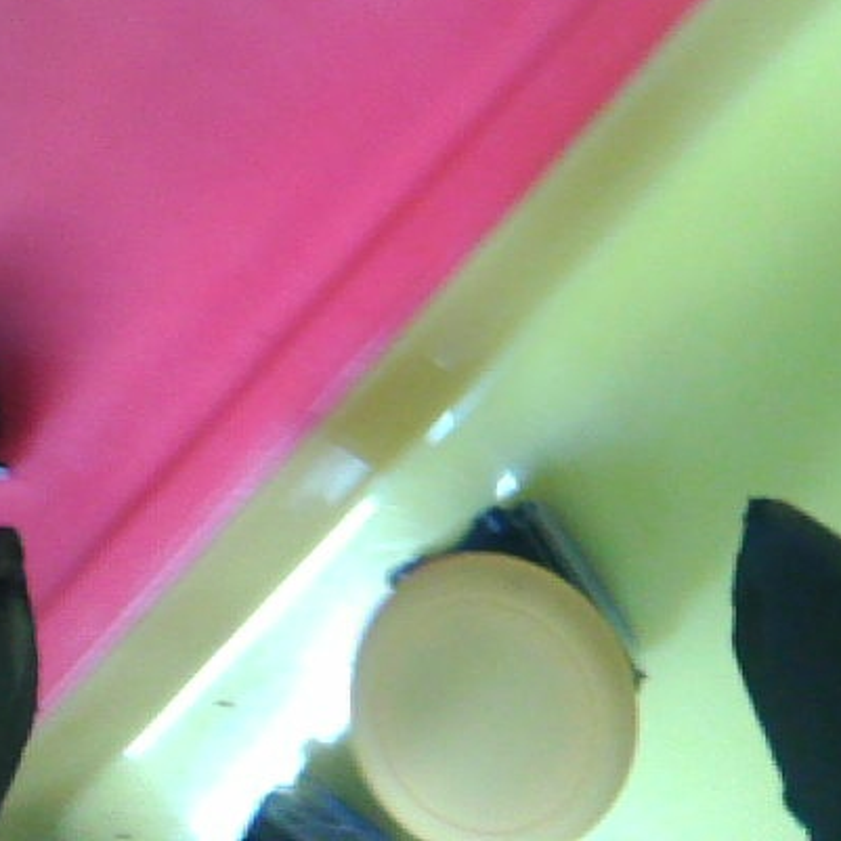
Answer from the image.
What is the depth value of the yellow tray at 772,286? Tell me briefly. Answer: 8.0 in or so.
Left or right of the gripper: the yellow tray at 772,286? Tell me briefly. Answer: The yellow tray at 772,286? right.
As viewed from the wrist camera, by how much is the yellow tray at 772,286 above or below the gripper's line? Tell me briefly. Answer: Jog 0.2 in up.
